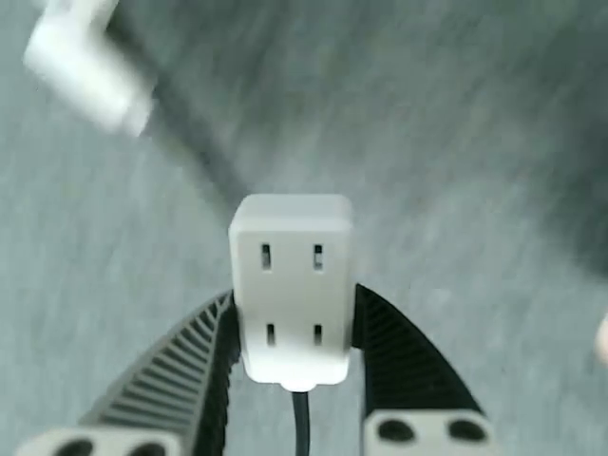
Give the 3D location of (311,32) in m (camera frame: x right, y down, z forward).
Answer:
(0.004, -0.091, 0.198)

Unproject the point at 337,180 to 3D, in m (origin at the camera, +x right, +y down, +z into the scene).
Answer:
(0.018, -0.026, 0.219)

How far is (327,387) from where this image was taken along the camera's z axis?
264 millimetres

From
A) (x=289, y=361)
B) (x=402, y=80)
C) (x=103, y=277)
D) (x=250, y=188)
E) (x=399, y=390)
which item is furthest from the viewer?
(x=103, y=277)

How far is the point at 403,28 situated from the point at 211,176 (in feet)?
0.389

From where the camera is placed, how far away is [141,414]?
0.259 feet

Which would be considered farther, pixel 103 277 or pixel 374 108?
pixel 103 277

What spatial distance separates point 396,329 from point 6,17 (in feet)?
0.828

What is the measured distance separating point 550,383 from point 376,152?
0.525 feet

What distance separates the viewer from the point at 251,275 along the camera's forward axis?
10.8cm

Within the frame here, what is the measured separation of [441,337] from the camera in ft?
0.781

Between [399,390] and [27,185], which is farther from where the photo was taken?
[27,185]

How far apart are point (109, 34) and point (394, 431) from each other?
216mm

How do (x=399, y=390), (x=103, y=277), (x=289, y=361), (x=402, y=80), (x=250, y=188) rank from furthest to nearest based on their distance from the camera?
(x=103, y=277) > (x=250, y=188) > (x=402, y=80) > (x=289, y=361) > (x=399, y=390)

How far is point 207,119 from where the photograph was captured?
220mm

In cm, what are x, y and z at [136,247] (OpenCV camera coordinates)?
(-9.8, 1.0, 25.5)

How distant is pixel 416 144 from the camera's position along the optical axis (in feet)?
0.677

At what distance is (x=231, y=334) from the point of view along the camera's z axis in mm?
112

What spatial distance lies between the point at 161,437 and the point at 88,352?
0.255 meters

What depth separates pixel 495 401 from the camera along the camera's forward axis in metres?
0.245

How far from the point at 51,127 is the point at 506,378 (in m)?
0.289

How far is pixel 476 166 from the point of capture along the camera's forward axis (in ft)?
0.672

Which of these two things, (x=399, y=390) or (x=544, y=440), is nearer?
(x=399, y=390)
